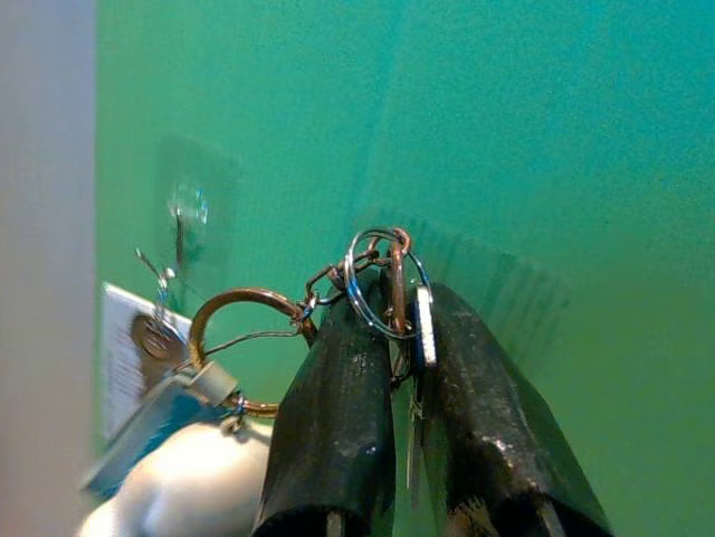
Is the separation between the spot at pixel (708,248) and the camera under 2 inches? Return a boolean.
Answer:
false
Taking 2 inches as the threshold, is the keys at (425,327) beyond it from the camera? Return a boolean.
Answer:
true
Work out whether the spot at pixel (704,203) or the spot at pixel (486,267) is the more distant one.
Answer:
the spot at pixel (486,267)
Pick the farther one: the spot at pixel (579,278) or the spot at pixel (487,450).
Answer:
the spot at pixel (579,278)
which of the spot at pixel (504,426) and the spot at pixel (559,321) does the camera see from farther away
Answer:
the spot at pixel (559,321)
